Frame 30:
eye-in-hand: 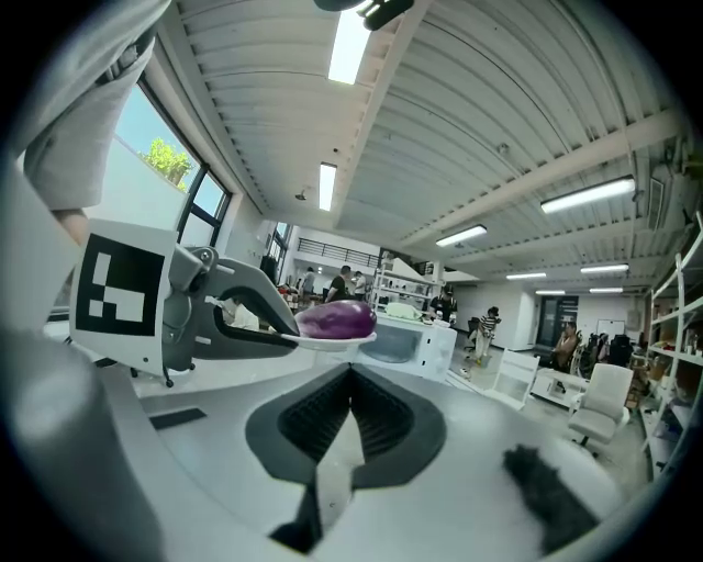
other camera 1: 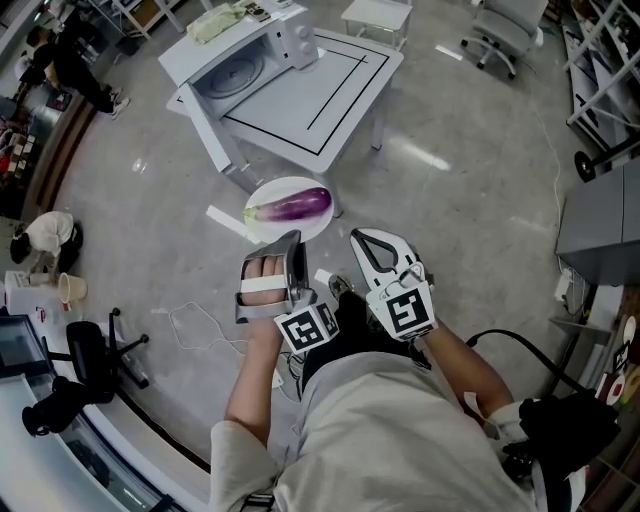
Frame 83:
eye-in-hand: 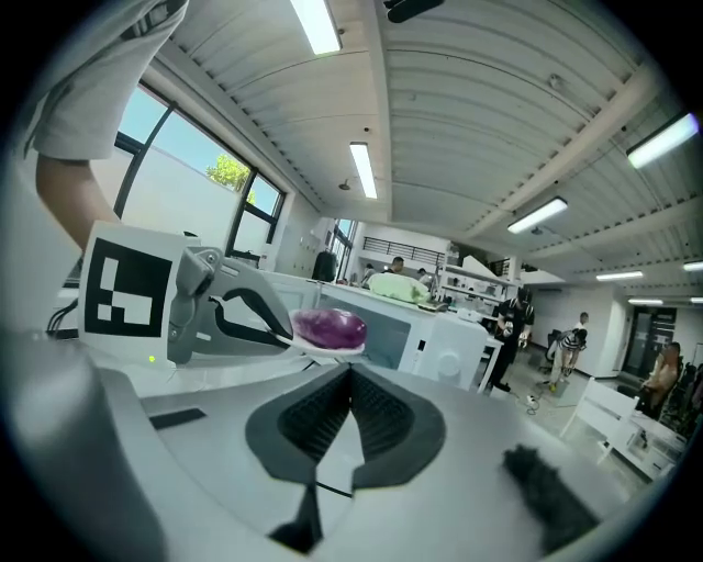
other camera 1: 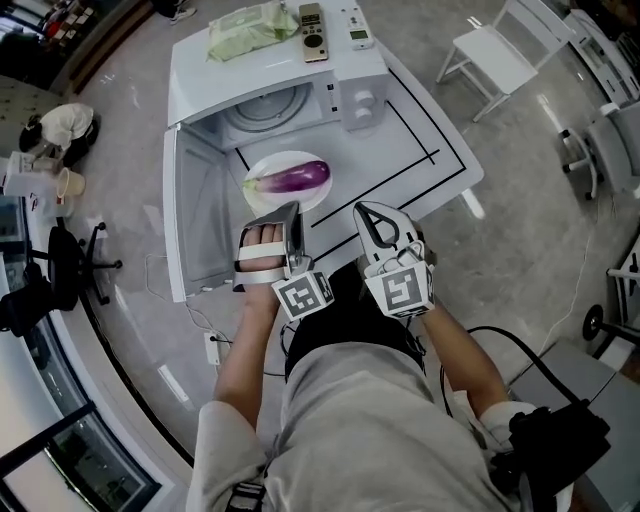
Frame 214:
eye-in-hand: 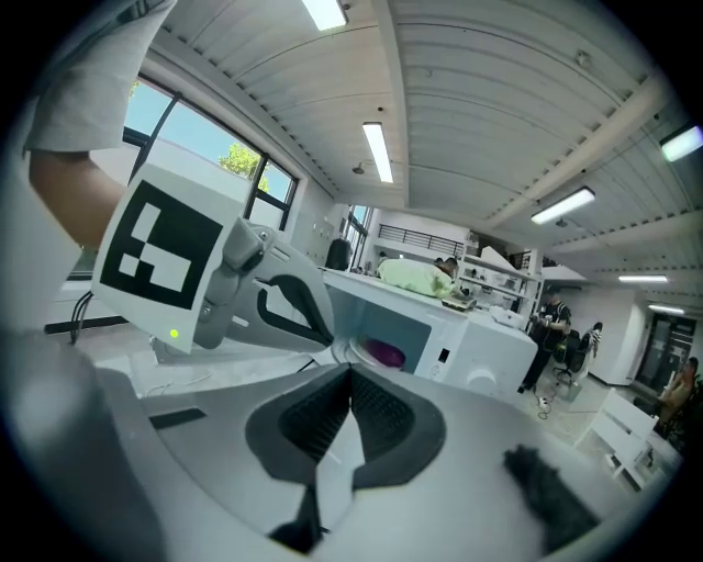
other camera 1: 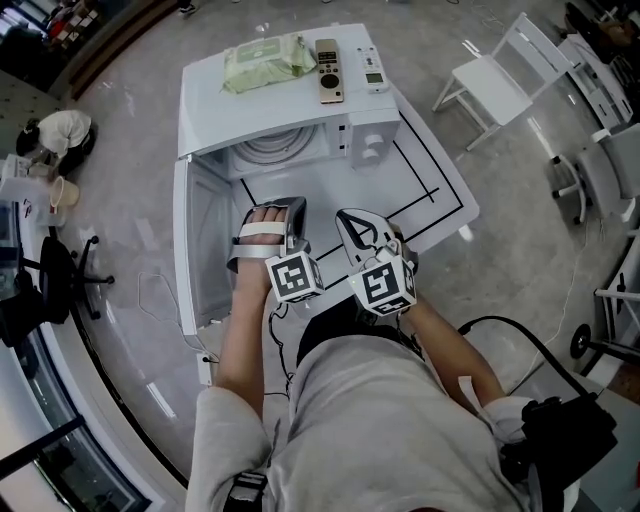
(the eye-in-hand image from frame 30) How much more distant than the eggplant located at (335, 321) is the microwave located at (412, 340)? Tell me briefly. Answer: Roughly 0.65 meters farther from the camera.
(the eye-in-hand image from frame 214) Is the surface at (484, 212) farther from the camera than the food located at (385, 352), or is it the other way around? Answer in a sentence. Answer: That's the surface at (484, 212).
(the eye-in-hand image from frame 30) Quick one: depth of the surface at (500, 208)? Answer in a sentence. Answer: The depth is 1.81 meters.
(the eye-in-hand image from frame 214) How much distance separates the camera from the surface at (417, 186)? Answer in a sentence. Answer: The depth is 2.59 meters.
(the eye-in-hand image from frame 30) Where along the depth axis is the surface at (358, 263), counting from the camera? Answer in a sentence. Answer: Its depth is about 4.50 meters.
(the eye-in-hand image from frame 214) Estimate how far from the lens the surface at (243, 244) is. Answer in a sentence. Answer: I'd say 0.09 meters.
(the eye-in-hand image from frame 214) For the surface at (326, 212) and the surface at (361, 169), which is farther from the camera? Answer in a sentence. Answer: The surface at (326, 212) is further.
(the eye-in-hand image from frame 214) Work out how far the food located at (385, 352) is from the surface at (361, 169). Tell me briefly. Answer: approx 2.51 meters
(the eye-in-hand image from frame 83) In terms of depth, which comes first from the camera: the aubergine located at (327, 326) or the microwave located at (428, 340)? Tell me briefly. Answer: The aubergine, by the look of it.
